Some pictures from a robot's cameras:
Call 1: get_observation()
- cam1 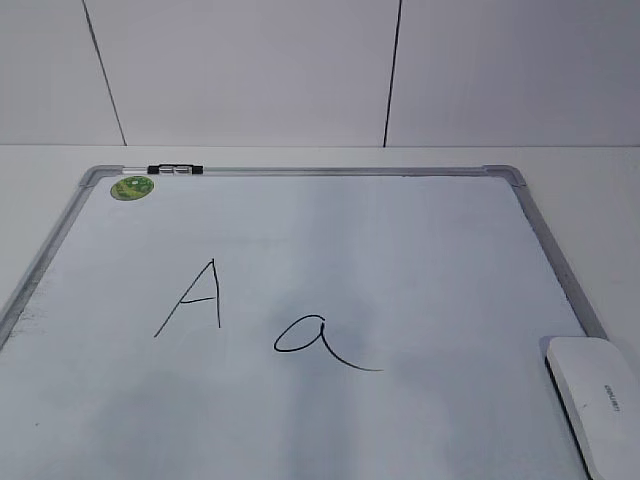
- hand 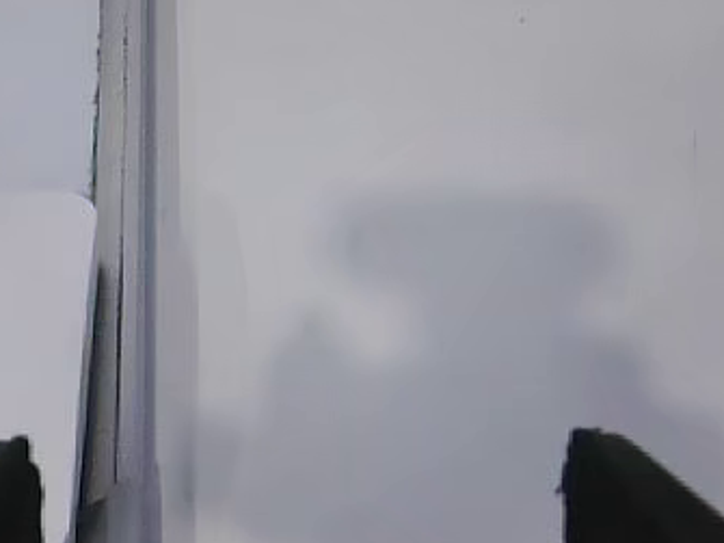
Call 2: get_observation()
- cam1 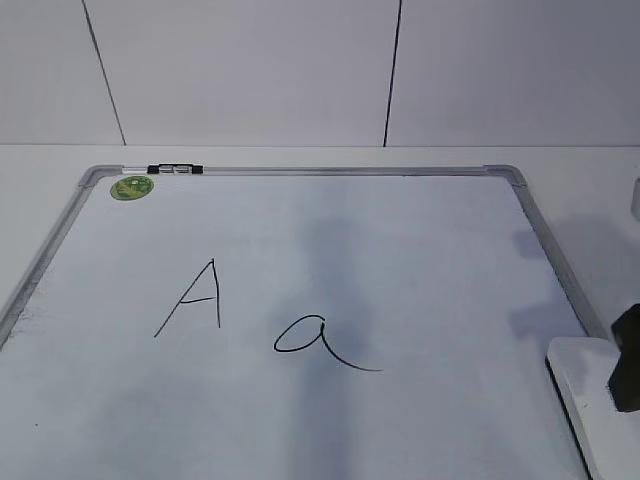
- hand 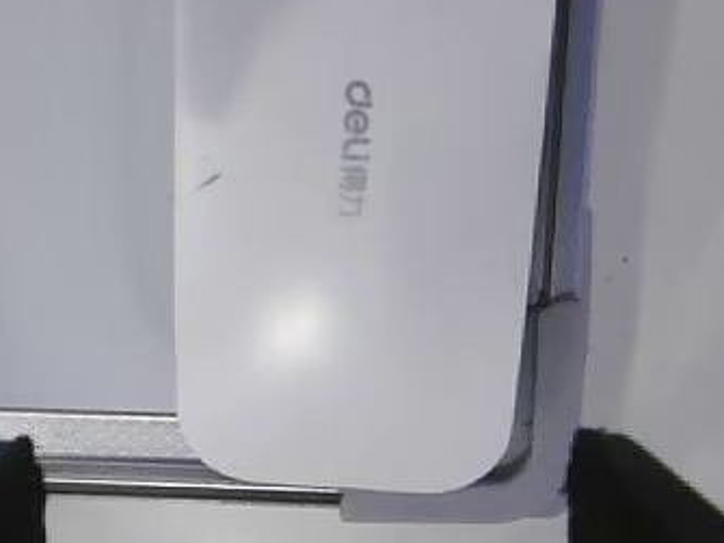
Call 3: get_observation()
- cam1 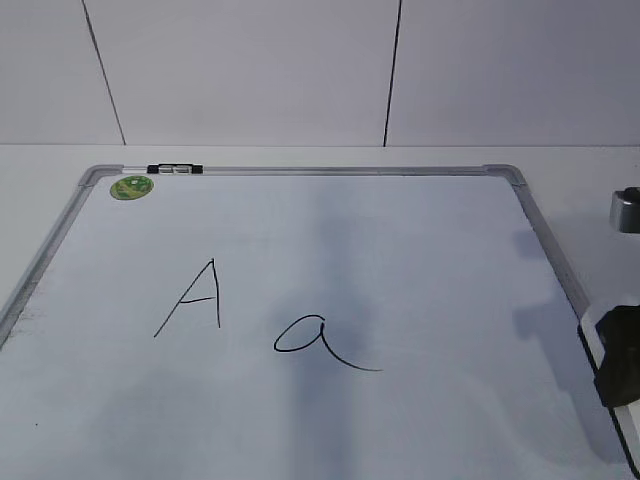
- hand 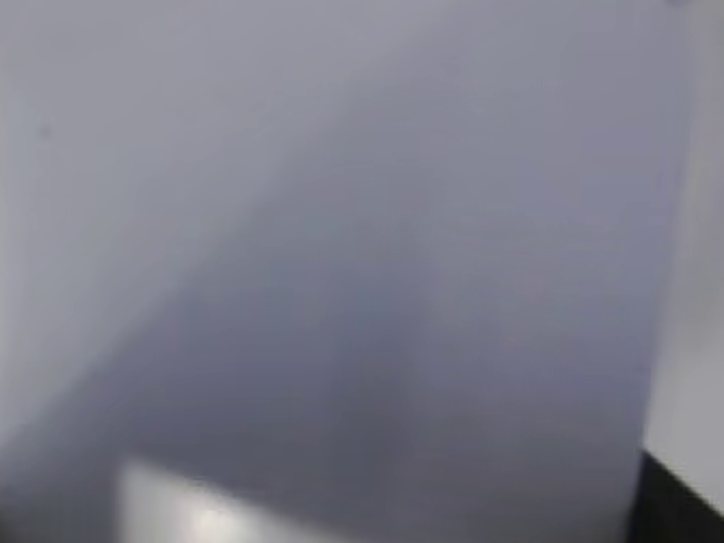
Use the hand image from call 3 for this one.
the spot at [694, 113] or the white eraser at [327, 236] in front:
the white eraser at [327, 236]
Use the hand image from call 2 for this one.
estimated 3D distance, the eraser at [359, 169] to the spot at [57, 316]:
9 cm
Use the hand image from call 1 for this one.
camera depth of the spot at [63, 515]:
27 cm
